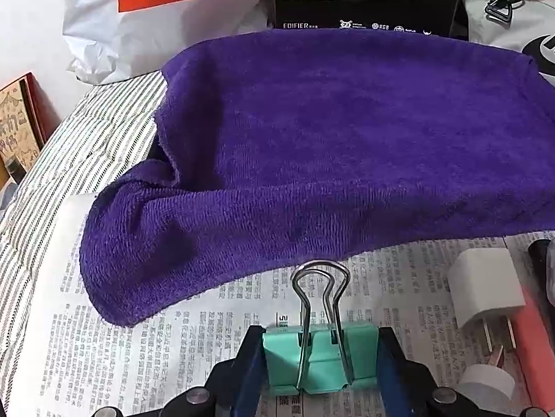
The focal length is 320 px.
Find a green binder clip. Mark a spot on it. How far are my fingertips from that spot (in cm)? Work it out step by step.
Where the fingertips would meet: at (319, 337), depth ≈ 13.1 cm
Green binder clip: at (312, 359), depth ≈ 10.6 cm
Ahead = object depth − fingertip depth = 10.6 − 13.1 = -2.5 cm
Right of the fingertips ≈ -0.3 cm
Down from the fingertips ≈ 0.1 cm
Distance = √(ahead² + right² + down²) = √((-2.5)² + (-0.3)² + 0.1²) = 2.5 cm
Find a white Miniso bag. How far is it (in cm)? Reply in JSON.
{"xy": [165, 1], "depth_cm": 18.7}
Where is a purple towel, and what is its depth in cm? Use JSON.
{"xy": [303, 146], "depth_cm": 18.1}
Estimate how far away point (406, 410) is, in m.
0.070
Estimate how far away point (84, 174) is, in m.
0.181
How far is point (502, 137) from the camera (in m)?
0.199
